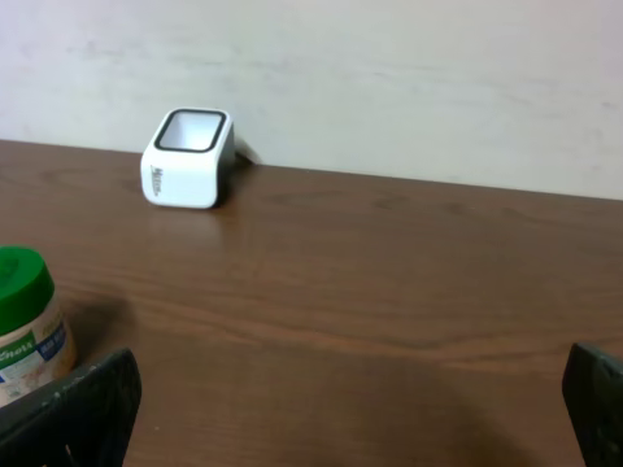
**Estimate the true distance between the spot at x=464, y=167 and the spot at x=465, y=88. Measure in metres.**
I get 0.110 m.

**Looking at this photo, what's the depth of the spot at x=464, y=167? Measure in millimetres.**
It's about 581 mm away.

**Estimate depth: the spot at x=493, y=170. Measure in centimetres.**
About 57.5 cm.

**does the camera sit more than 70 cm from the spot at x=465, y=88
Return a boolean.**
false

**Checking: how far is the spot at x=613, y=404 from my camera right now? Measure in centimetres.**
I'd say 7.5 cm.

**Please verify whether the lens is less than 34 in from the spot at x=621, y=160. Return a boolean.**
true

